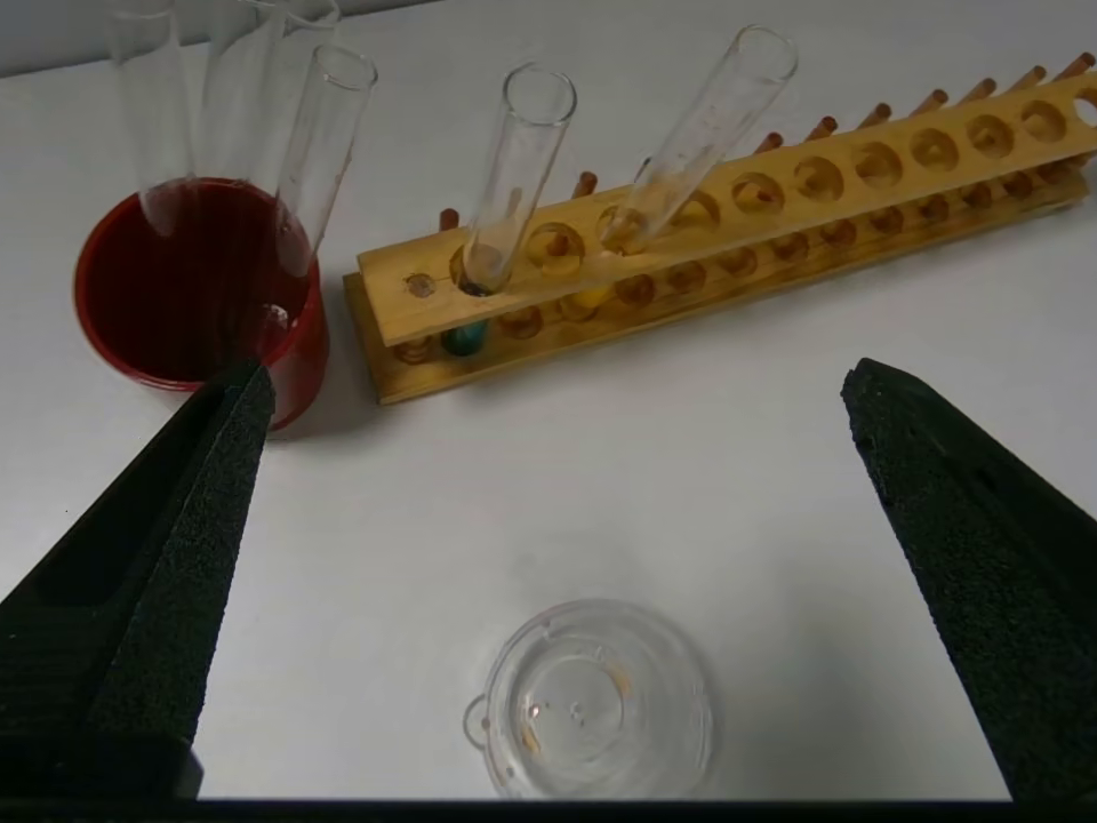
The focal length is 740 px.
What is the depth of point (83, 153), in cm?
36.5
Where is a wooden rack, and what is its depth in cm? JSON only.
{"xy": [781, 206], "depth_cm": 29.9}
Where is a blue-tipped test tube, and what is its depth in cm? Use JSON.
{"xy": [506, 194], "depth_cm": 21.6}
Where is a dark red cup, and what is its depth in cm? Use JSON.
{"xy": [198, 287], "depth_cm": 29.8}
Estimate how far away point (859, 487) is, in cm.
36.1
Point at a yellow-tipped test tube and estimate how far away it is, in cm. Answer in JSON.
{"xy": [689, 150], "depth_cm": 23.1}
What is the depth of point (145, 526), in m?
0.083
